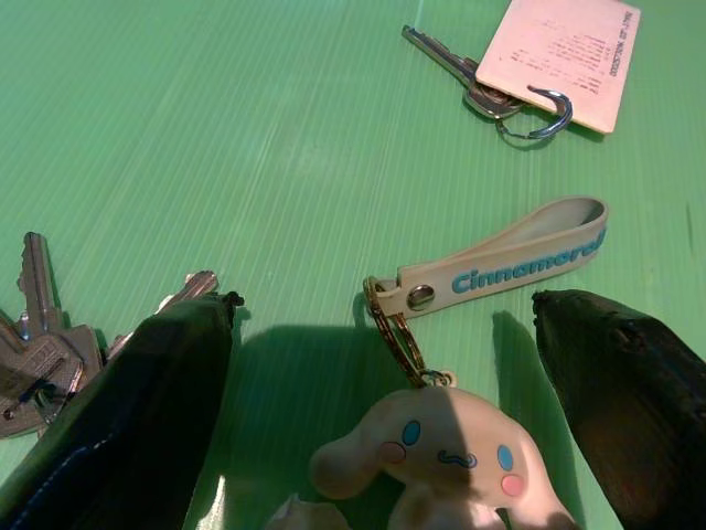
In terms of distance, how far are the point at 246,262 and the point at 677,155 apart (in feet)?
0.459

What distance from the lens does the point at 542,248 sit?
11.2 centimetres

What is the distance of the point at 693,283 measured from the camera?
122mm

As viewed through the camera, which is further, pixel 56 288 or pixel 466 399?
pixel 56 288

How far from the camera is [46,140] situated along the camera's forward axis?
0.411 ft

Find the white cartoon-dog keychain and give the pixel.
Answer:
[435,457]

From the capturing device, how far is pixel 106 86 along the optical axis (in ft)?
0.447

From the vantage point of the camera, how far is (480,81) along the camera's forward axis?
144mm

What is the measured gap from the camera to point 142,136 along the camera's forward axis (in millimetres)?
130

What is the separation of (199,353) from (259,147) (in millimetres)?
74

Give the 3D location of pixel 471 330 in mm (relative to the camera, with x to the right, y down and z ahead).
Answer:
(30, 17, 111)

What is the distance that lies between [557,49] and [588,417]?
128 mm

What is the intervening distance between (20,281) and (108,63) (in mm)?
76

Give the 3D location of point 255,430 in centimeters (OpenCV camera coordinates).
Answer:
(-2.2, 3.7, 10.0)

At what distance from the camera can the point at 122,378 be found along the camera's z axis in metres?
0.064

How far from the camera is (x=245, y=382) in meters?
0.104

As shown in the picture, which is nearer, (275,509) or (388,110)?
(275,509)

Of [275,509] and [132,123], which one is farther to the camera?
[132,123]
